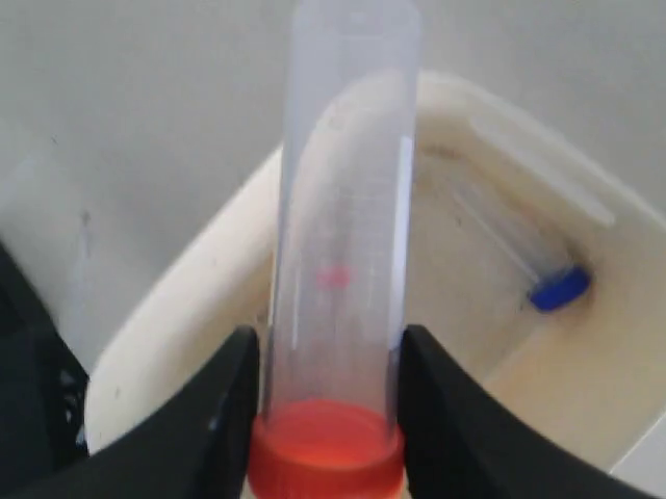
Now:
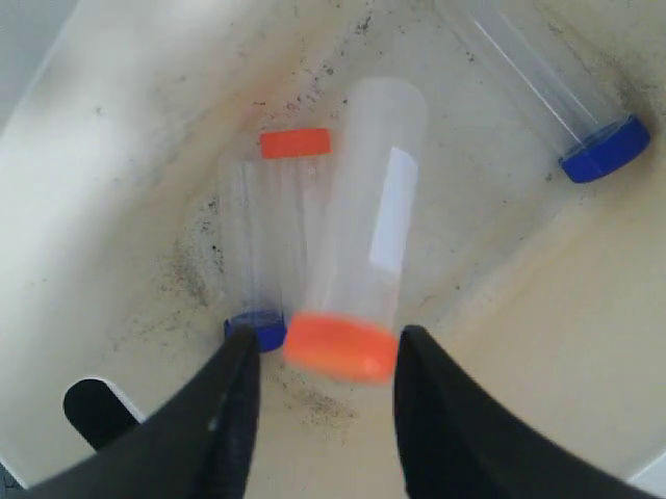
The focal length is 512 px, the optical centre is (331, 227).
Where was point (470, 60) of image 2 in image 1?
[459, 223]
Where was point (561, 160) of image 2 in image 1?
[529, 294]
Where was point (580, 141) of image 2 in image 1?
[541, 280]
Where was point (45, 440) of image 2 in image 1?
out of view
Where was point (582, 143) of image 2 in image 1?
[542, 282]
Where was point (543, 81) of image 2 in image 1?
[511, 238]
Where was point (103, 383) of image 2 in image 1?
hidden
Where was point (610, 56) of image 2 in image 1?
[554, 225]
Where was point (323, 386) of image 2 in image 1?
hidden
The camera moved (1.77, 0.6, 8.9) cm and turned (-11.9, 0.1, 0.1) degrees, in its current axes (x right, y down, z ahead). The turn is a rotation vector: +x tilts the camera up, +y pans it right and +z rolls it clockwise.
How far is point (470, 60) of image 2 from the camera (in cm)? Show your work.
Same point in image 1: (459, 223)
Lens distortion: small
Corrected for the turn = (459, 223) rotated by (11.9, -0.1, -0.1) degrees = (461, 115)
Parallax in y = 115 - 60 = 55 px
Pixels from centre = 115 - 227 = -112 px
Depth = (focal length * move down - pixels from centre * move ahead) / parallax = (512 * 0.6 - (-112) * 8.9) / 55 = (307.2 - (-996.8)) / 55 = 1304 / 55 = 23.7 cm
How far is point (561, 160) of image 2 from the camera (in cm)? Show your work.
Same point in image 1: (529, 294)
Lens distortion: small
Corrected for the turn = (529, 294) rotated by (11.9, -0.1, -0.1) degrees = (527, 187)
Parallax in x = 527 - 561 = -34 px
Pixels from centre = 527 - 331 = 196 px
Depth = (focal length * move right - pixels from centre * move ahead) / parallax = (512 * 1.77 - 196 * 8.9) / (-34) = (906.24 - 1744.4) / (-34) = -838.16 / (-34) = 24.7 cm
